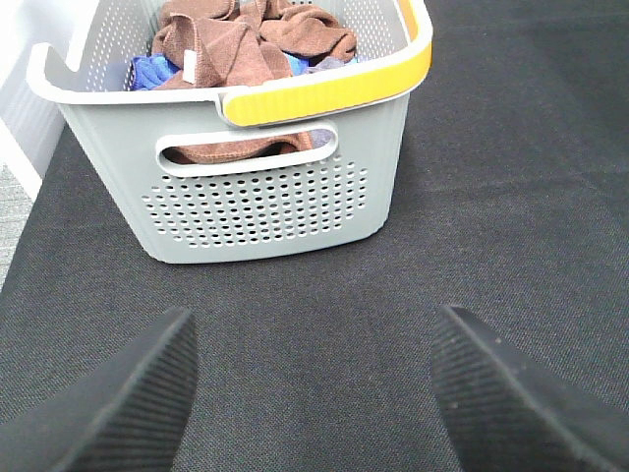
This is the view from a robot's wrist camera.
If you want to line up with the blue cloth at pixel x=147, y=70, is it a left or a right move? Left, as far as I can tell.
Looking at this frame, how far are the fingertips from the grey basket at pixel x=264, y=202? The grey basket at pixel x=264, y=202 is 26 cm away.
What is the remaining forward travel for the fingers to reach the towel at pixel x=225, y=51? Something like 40 cm.
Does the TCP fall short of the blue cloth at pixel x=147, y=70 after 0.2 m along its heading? Yep
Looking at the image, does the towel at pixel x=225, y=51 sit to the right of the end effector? Nope
